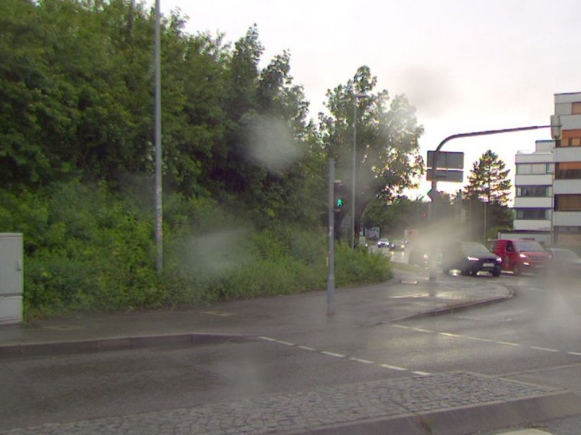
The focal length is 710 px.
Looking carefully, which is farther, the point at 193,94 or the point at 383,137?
the point at 383,137

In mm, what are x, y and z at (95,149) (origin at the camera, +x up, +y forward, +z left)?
(1779, 20325, 5297)

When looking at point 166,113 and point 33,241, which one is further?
point 166,113

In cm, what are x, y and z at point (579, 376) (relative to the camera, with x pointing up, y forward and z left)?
(-173, 769, -326)

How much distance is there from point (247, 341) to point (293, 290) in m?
7.78

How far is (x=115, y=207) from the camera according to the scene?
18.2 m

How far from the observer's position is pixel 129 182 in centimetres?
2006

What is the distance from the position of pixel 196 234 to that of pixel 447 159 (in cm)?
1438

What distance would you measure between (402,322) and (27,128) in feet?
29.5

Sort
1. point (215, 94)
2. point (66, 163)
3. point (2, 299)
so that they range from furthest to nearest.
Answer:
point (215, 94) → point (66, 163) → point (2, 299)

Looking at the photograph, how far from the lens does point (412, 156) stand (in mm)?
47401

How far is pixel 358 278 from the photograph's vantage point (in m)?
23.2

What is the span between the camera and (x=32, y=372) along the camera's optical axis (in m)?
13.2

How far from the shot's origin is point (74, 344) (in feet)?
33.6

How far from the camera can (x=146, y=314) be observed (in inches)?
526

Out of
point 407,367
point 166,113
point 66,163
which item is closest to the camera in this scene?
point 407,367

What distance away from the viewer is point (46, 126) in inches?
695

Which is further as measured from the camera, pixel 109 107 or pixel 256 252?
pixel 256 252

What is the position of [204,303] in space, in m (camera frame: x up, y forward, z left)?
(-1.92, 16.71, 1.96)

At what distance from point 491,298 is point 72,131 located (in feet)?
37.4

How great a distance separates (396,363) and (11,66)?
1084 cm

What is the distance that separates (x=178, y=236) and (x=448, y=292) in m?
6.76

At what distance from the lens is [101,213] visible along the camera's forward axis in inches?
666
